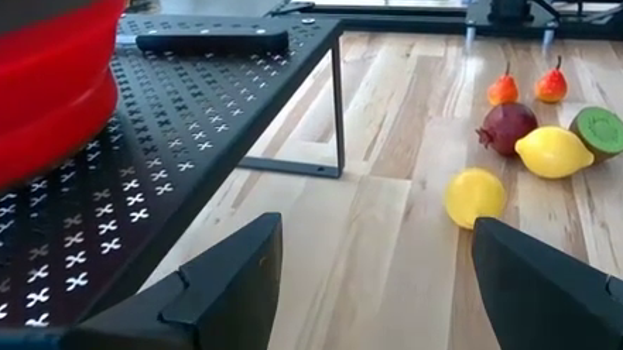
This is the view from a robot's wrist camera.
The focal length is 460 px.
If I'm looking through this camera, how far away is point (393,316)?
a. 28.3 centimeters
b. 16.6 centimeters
a. 28.3 centimeters
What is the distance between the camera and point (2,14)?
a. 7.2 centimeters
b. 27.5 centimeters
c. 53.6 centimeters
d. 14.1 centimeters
d. 14.1 centimeters
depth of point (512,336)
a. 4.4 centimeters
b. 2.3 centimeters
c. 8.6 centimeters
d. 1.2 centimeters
c. 8.6 centimeters
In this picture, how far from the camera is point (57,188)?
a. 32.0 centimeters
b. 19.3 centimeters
b. 19.3 centimeters
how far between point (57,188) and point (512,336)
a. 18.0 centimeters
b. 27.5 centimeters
a. 18.0 centimeters
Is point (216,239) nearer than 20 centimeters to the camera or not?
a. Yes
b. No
b. No
